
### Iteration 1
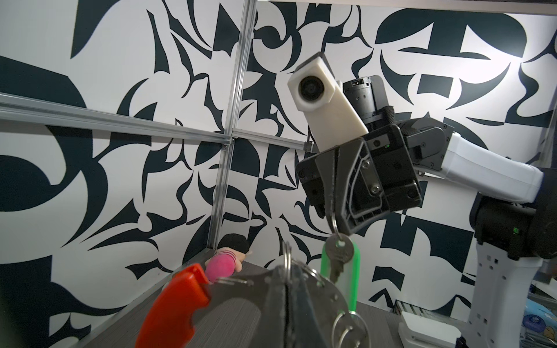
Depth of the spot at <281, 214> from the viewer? 774 mm.

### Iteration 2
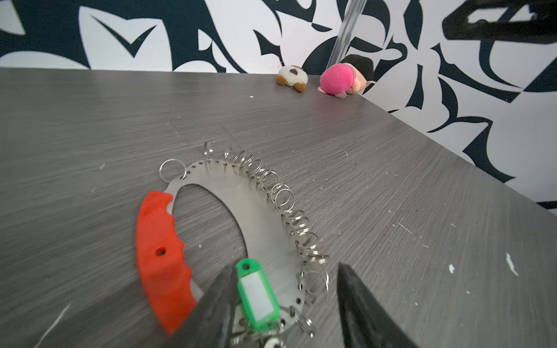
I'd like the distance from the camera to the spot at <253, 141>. 285 mm.
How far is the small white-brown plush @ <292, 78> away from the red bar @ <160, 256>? 438 mm.
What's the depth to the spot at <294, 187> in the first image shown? 758 mm.
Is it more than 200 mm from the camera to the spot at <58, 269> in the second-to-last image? Yep.
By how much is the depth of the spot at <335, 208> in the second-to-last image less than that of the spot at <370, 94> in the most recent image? 552 mm.
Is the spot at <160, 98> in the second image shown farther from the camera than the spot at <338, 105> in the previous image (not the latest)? Yep.
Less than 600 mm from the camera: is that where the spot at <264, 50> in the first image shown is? Nope.
